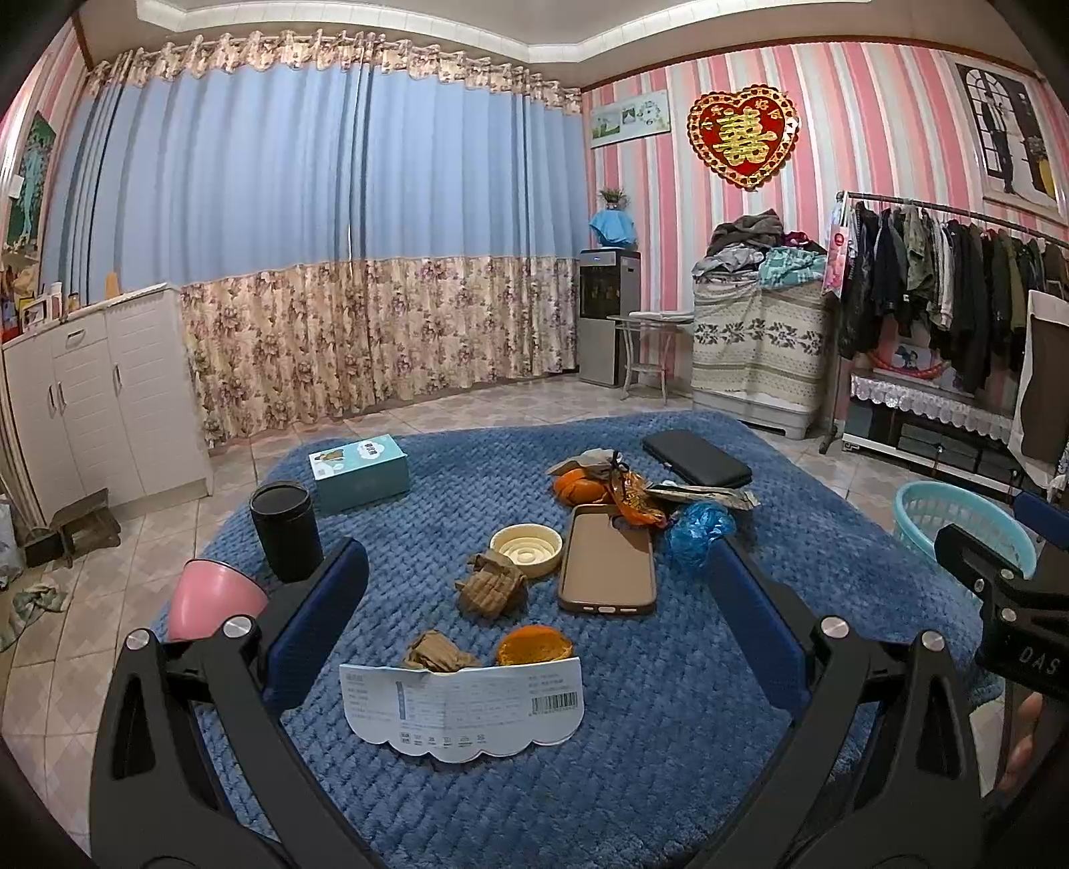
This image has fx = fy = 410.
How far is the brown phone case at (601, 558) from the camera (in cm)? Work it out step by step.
Physical span: about 7.9 cm
Edge pixels: (562, 556), (654, 563)
Apparent span = sqrt((654 - 562)^2 + (563 - 556)^2) = 92 px
Depth = focal length * physical span / apparent span = 410 * 7.9 / 92 = 35.2 cm
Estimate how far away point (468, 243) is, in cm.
258.2
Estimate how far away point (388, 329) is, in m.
2.421
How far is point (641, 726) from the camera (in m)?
0.183
